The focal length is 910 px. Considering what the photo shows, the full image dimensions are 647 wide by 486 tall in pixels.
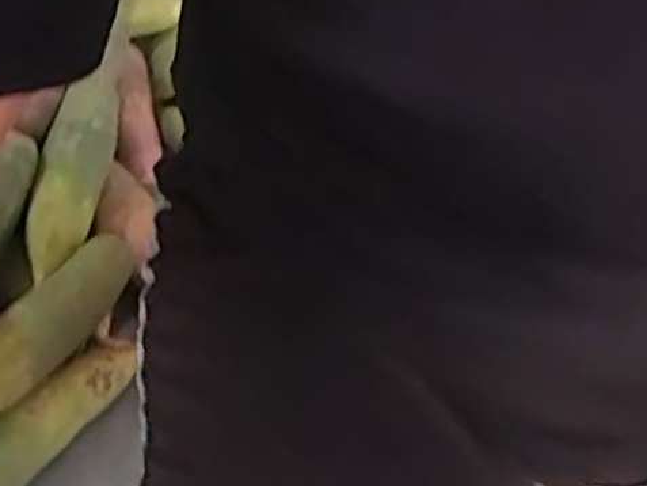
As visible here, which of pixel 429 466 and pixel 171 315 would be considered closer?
pixel 429 466

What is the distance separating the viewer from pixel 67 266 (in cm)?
69.9

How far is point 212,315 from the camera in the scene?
1.214 ft

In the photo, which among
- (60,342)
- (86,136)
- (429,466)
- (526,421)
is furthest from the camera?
(86,136)

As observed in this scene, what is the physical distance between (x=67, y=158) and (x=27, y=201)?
0.049 m

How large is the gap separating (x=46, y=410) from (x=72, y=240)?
0.456 feet

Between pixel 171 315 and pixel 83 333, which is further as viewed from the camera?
pixel 83 333

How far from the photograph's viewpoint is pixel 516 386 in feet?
1.167

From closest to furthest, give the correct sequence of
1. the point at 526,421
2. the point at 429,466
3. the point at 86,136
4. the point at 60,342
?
the point at 429,466
the point at 526,421
the point at 60,342
the point at 86,136

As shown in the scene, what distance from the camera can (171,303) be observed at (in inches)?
16.18

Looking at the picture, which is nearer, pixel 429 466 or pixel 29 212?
pixel 429 466

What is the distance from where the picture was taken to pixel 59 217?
2.372 feet

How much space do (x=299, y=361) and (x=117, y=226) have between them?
0.467 metres

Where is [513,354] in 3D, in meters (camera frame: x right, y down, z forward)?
(0.069, 0.041, 0.345)

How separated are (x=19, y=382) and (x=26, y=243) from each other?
5.29 inches

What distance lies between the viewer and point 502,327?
0.337 m

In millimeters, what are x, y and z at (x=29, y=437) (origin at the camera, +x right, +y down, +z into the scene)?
(-217, 143, 667)

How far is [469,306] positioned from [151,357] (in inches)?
5.89

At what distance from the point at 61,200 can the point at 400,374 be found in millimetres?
460

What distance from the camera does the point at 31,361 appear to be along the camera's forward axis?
0.653 m

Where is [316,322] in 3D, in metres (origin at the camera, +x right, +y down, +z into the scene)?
(-0.003, 0.029, 0.341)

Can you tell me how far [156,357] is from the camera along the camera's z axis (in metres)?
0.402

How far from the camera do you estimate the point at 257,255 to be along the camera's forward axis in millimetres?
363
